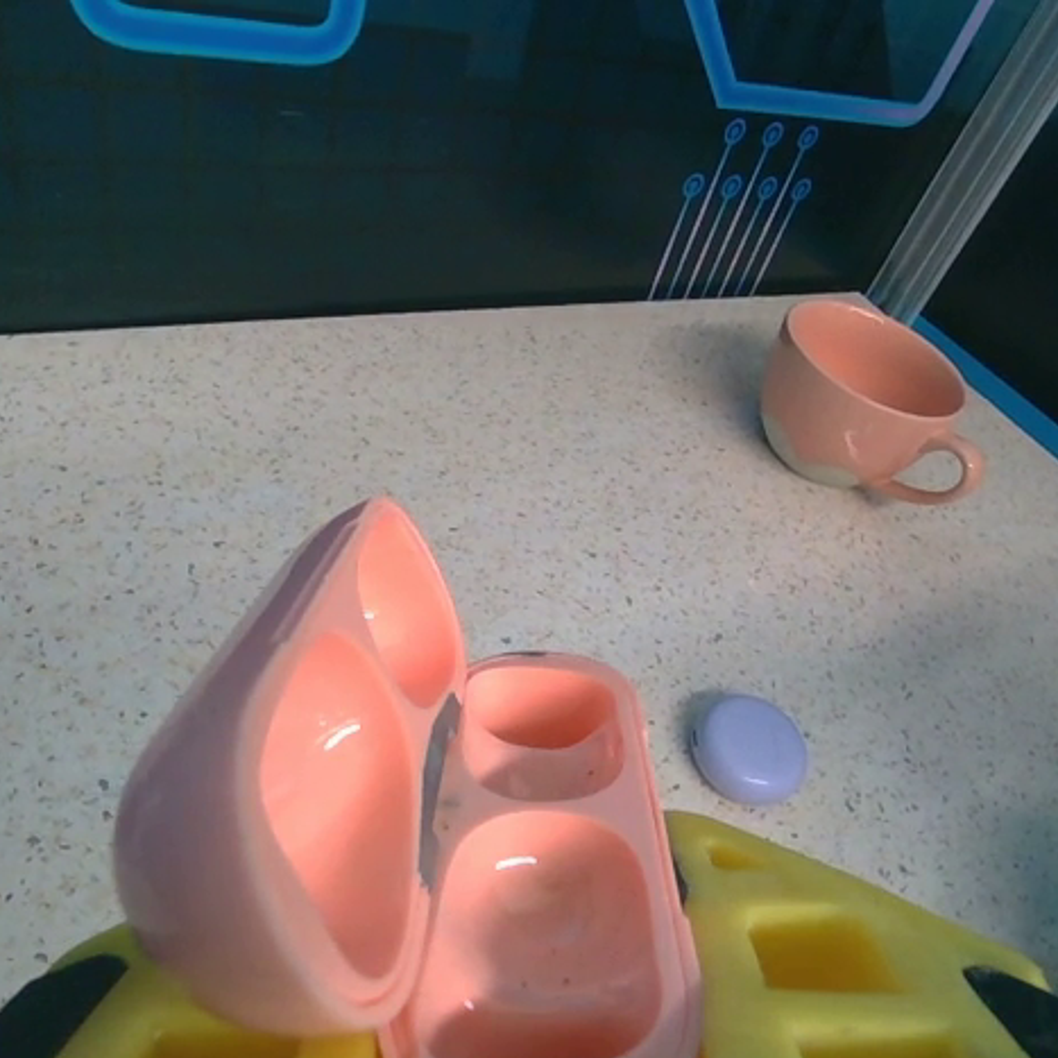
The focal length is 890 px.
the salmon-pink charging case near x=399, y=839 → the orange cup near x=852, y=395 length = 46 centimetres.
the lid near x=272, y=837 long side = 4 centimetres.
estimated depth of the lid near x=272, y=837 = 6 centimetres.
